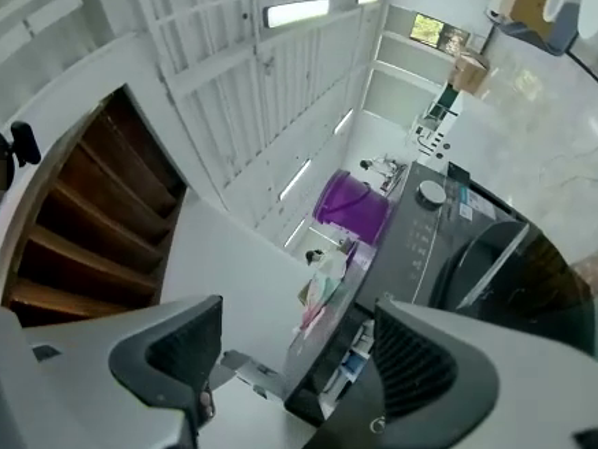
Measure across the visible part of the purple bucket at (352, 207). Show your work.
Real size ≈ 12.6 cm
Edge pixels: (343, 229), (363, 184)
Size in pixels = √((363 − 343)² + (229 − 184)²) = 49 px
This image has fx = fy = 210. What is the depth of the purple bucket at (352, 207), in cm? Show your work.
Distance = focal length × real size / size in pixels = 210 × 12.6 / 49 = 54.0 cm
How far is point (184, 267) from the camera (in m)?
1.66
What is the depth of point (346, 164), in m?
6.26
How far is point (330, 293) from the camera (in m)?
0.56
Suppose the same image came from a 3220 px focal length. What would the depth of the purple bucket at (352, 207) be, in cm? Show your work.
Distance = focal length × real size / size in pixels = 3220 × 12.6 / 49 = 828.0 cm
